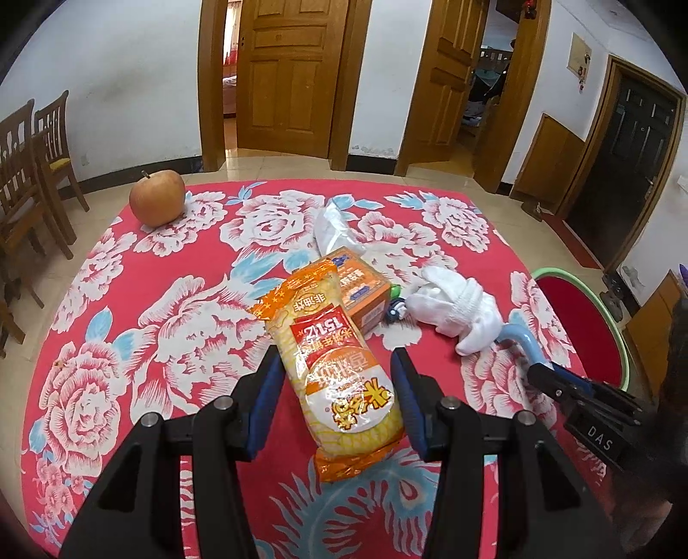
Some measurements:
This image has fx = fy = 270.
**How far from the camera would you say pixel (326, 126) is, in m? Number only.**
1.632

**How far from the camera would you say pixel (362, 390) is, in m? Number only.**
0.096

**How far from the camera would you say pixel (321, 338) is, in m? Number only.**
0.111

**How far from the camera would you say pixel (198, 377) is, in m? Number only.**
0.152

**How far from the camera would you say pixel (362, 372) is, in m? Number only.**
0.101

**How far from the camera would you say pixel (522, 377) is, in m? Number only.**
0.179

